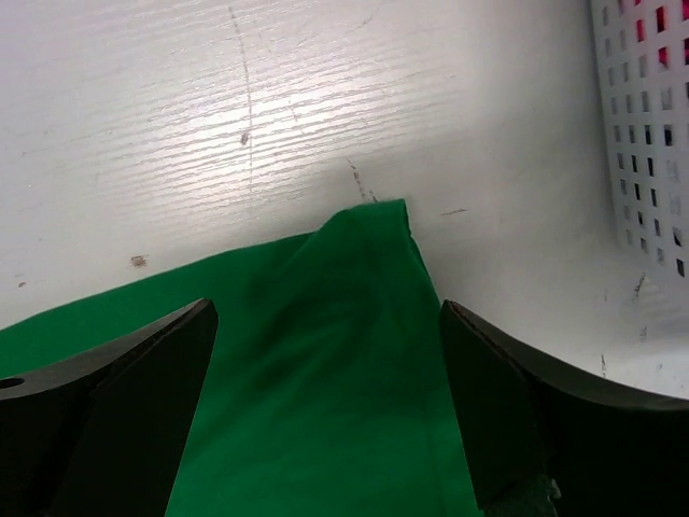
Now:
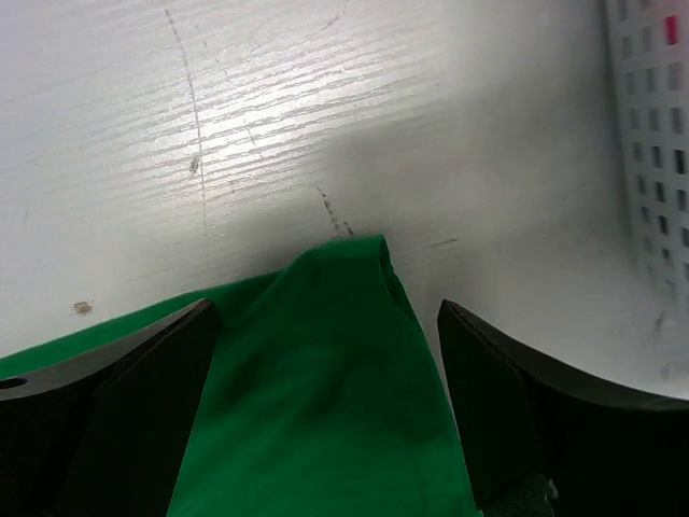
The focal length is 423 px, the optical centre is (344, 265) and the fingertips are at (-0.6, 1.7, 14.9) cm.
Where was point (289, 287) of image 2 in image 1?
[321, 245]
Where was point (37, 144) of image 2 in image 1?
[111, 116]
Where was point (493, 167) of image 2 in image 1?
[498, 148]
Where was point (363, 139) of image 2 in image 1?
[389, 121]
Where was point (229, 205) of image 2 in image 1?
[272, 173]
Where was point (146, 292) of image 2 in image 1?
[196, 248]
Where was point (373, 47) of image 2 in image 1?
[400, 44]
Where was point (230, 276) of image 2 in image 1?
[270, 235]
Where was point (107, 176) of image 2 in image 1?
[169, 145]
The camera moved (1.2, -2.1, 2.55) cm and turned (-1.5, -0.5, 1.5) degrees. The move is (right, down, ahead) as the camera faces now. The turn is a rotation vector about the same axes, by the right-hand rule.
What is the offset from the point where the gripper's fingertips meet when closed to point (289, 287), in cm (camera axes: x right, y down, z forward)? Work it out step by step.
Same point in image 1: (321, 245)
Lens distortion: small
With the camera's turn undone = (321, 245) rotated by (1.5, 0.5, -1.5) degrees = (324, 234)
Disparity in y = 234 - 287 = -53 px
Pixels from centre = 234 - 265 = -31 px
Depth = (focal length × move down - pixels from centre × move ahead) / disparity = (423 × (-2.1) - (-31) × 2.55) / (-53) = (-888.3 - (-79.05)) / (-53) = -809.25 / (-53) = 15.3 cm
Right of the camera = (x - centre x) × depth / focal length = (289 - 344) × 15.3 / 423 = -2.0 cm
Down from the camera = (y - centre y) × depth / focal length = (287 - 265) × 15.3 / 423 = 0.8 cm
Offset = (right, down, depth) - fingertips = (-2.0, 0.8, 15.3) - (-0.6, 1.7, 14.9) = (-1.4, -0.9, 0.4) cm
Between the fingers? maybe
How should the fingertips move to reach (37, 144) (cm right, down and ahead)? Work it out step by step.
Same point in image 1: (111, 116)
Lens distortion: small
With the camera's turn undone = (111, 116) rotated by (1.5, 0.5, -1.5) degrees = (110, 110)
Disparity in x = 110 - 37 = 73 px
Pixels from centre = 110 - 344 = -234 px
Depth = (focal length × move right - pixels from centre × move ahead) / disparity = (423 × 1.2 - (-234) × 2.55) / 73 = (507.6 - (-596.7)) / 73 = 1104.3 / 73 = 15.1 cm
Right of the camera ≈ -11.2 cm
Down from the camera ≈ -4.4 cm
Offset = (right, down, depth) - fingertips = (-11.2, -4.4, 15.1) - (-0.6, 1.7, 14.9) = (-10.6, -6.1, 0.2) cm
Between the fingers? no
